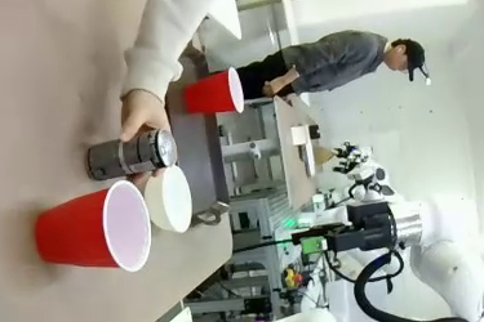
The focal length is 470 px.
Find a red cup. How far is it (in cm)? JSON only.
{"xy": [98, 229], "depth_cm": 45.0}
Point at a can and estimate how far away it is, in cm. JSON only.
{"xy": [152, 150], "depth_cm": 58.6}
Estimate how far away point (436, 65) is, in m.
4.646
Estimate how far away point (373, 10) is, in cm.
401.7
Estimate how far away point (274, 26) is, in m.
3.729
